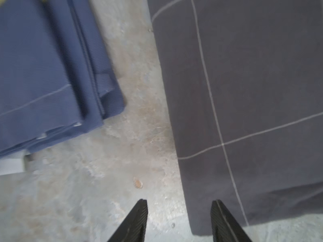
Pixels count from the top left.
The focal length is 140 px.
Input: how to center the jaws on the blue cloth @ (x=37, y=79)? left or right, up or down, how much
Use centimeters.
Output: 12.7 centimetres to the left and 6.8 centimetres up.
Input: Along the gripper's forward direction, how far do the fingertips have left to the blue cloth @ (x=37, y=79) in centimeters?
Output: ~5.9 centimetres.
